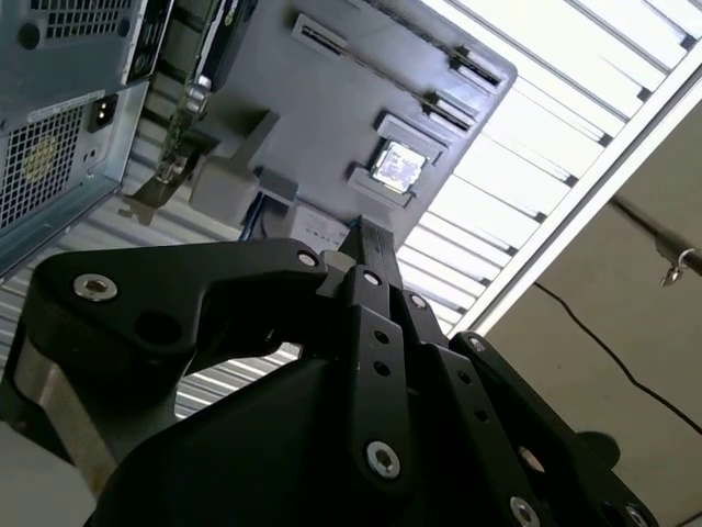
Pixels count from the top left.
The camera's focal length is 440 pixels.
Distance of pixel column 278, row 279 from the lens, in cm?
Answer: Roughly 9.8 centimetres from the viewpoint.
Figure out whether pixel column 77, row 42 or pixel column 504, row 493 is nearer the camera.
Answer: Pixel column 504, row 493, I think.
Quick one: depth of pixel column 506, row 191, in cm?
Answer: 37.3 centimetres, roughly.
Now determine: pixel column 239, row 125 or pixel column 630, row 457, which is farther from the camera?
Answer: Pixel column 630, row 457 sits farther back.
